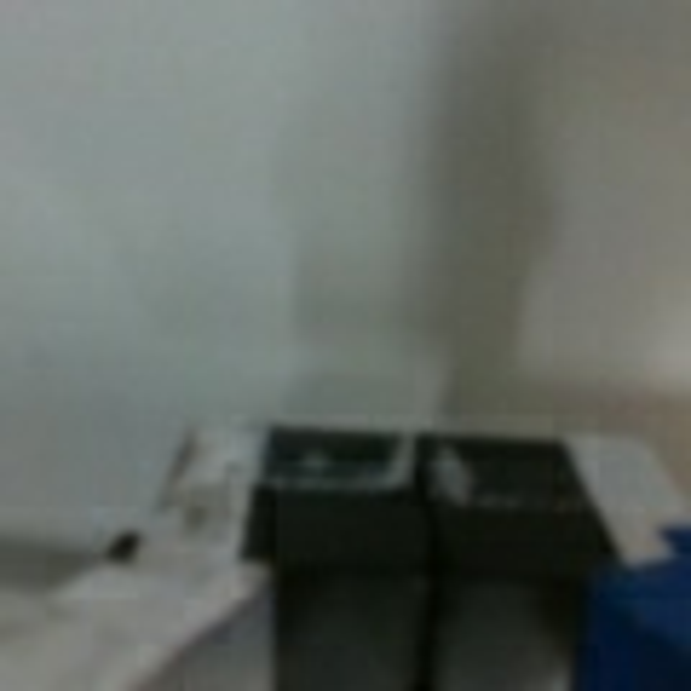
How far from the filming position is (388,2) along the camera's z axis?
79mm

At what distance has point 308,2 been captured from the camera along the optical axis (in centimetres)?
7.8
